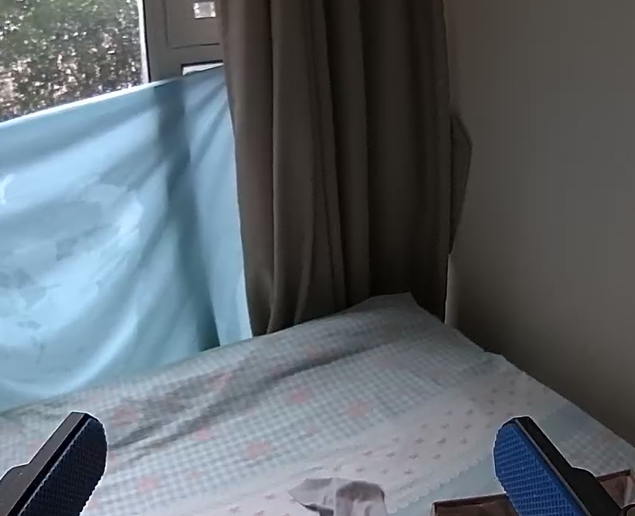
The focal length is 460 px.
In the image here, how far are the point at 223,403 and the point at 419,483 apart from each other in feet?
1.331

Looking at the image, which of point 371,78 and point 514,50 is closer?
point 514,50

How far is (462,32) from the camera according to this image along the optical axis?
3.415 ft

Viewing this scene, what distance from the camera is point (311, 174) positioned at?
102.7 centimetres

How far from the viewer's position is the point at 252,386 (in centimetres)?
90.4

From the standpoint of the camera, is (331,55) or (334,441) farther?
(331,55)

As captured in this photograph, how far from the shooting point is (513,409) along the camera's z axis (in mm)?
829

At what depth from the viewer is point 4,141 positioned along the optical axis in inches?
34.18

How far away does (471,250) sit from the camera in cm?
119.4

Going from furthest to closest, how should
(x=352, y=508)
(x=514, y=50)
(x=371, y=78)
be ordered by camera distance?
(x=371, y=78), (x=514, y=50), (x=352, y=508)

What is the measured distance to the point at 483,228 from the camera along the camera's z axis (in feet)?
3.734

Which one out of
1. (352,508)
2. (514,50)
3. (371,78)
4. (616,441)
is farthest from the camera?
(371,78)

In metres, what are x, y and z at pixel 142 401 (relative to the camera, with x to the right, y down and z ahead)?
(-0.345, 0.278, 0.836)

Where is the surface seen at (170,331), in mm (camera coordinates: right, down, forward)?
(-402, 197, 1215)

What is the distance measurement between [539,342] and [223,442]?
2.524 feet

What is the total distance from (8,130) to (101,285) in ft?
1.505

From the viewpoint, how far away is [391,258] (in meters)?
1.300

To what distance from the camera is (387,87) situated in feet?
3.638

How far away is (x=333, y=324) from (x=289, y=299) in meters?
0.140

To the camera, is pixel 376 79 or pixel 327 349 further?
pixel 376 79

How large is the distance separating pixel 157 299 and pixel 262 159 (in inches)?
18.64

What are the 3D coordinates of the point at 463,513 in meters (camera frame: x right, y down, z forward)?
(0.205, 0.347, 0.546)
